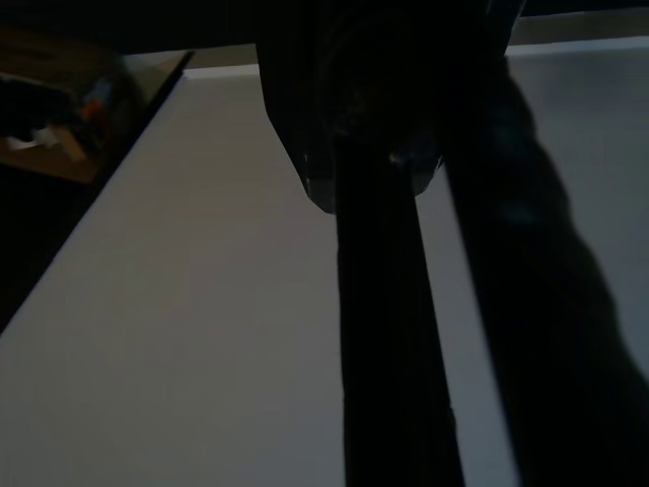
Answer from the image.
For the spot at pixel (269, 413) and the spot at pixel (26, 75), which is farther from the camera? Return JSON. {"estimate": "spot at pixel (26, 75)"}
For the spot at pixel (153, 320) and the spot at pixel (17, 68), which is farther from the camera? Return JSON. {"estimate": "spot at pixel (17, 68)"}
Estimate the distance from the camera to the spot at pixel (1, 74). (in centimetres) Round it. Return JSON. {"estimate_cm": 76}
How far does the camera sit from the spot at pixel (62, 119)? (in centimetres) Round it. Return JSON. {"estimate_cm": 85}
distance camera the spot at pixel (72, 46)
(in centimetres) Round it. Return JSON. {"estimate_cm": 80}
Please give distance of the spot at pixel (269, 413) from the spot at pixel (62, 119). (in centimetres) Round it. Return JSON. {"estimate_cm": 82}
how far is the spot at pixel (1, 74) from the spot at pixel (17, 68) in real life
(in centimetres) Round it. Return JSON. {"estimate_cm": 3}
